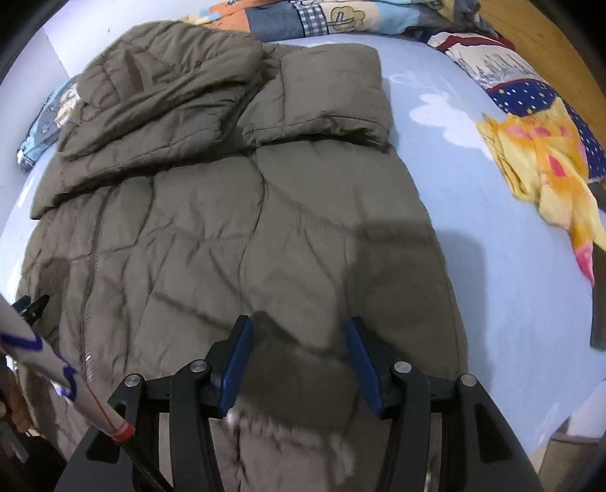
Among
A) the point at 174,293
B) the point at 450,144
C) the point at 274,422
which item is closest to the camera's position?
the point at 274,422

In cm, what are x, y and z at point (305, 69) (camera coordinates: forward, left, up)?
(15.2, -0.6, 16.6)

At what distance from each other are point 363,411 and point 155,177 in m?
0.218

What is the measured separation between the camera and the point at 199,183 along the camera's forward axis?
0.490 ft

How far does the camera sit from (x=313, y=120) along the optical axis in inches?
5.59

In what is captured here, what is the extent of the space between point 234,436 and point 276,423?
0.025 meters

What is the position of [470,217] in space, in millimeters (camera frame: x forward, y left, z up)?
(158, -149, 37)

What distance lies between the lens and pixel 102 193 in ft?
0.525

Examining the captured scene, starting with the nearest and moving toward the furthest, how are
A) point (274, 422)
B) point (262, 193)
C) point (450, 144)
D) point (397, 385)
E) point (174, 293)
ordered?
point (397, 385) → point (274, 422) → point (174, 293) → point (262, 193) → point (450, 144)

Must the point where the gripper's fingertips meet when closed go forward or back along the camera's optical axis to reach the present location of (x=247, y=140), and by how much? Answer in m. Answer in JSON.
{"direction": "forward", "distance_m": 0.027}

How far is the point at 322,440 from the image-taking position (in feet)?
0.290

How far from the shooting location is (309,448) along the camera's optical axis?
0.087 meters

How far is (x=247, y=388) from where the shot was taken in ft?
0.332

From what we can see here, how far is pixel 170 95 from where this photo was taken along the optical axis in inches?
5.16

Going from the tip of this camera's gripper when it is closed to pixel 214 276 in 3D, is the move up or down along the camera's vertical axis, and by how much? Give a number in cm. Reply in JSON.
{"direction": "up", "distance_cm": 2.7}

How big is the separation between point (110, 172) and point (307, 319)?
0.657 ft

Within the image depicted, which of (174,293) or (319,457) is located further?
(174,293)

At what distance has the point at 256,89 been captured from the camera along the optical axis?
0.155 m

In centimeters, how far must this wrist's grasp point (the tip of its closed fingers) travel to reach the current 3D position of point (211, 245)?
7.0

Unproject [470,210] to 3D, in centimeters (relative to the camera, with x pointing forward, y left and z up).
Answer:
(16.1, -15.2, 4.4)

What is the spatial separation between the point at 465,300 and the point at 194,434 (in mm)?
175

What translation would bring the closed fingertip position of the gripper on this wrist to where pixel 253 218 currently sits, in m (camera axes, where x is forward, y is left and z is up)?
(0.006, 0.027, 0.061)

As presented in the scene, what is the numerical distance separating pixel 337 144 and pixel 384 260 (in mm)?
91

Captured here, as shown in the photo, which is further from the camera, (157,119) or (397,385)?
(157,119)

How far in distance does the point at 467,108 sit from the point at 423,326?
1.146 ft

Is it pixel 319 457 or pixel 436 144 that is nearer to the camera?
pixel 319 457

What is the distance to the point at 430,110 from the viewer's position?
215 millimetres
